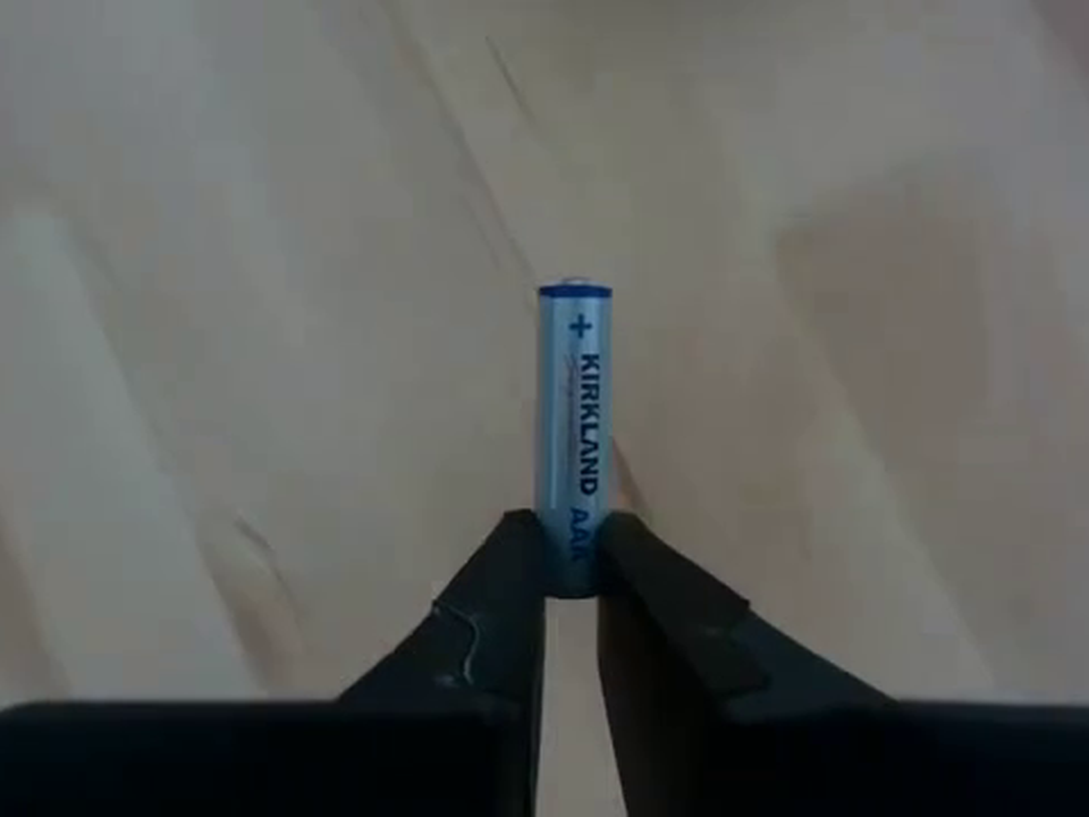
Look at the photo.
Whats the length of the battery Roughly 4.4 cm
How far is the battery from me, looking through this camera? Roughly 10.1 cm
